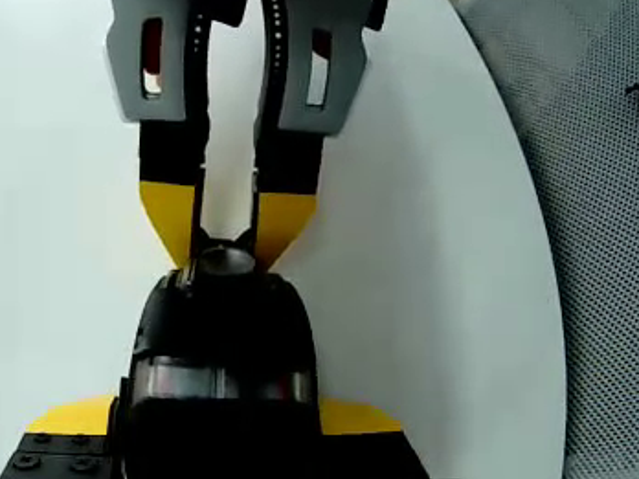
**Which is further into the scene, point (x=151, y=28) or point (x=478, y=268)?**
Point (x=478, y=268) is more distant.

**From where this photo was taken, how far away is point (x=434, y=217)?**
Roughly 207 mm.

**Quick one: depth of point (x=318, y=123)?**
I'd say 126 mm.

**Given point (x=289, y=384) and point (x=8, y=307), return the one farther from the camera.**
Point (x=8, y=307) is farther.

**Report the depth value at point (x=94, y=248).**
Point (x=94, y=248) sits about 155 mm away.

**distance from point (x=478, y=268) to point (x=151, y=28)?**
approx 192 mm

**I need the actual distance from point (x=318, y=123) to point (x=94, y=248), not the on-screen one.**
Approximately 114 mm.

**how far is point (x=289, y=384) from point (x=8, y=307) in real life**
Somewhere around 143 mm.

